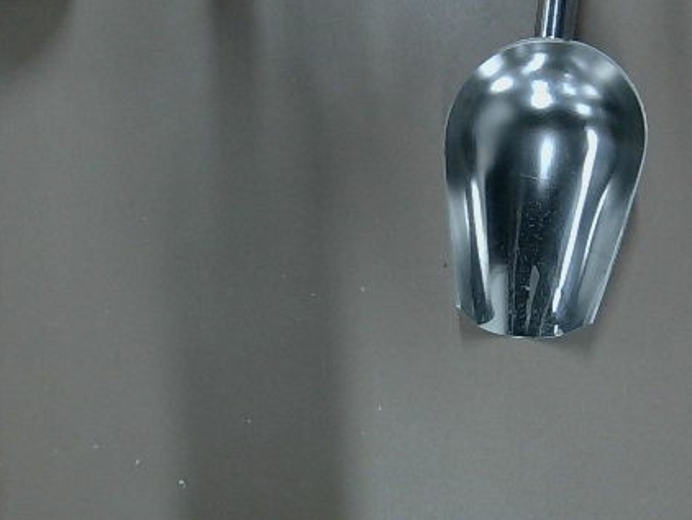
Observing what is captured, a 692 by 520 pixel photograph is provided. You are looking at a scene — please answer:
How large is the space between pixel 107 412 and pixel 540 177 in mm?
260

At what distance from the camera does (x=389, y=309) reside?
1.313 feet

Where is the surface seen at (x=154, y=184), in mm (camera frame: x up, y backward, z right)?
(41, -423, -103)

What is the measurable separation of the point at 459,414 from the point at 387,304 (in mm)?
69

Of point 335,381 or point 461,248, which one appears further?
point 335,381

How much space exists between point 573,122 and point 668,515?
205 millimetres

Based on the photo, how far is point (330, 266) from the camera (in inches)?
15.99

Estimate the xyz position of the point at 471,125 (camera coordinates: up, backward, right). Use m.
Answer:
(0.065, -0.366, 0.061)

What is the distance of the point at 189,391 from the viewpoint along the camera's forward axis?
414 mm

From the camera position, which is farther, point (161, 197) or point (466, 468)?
point (161, 197)

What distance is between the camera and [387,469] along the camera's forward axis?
15.56 inches

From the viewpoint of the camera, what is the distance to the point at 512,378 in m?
0.388

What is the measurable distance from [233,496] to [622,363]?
21.6 cm

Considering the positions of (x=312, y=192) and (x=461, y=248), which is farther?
(x=312, y=192)

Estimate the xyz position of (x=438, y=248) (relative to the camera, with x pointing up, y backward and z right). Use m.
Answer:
(0.006, -0.400, 0.049)

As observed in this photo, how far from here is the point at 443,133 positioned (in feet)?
1.319

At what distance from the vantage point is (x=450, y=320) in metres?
0.395

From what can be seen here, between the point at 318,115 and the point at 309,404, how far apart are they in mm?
154

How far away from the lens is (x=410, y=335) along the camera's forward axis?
15.65 inches

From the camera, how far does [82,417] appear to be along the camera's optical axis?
42.2cm

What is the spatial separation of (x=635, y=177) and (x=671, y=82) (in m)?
0.071
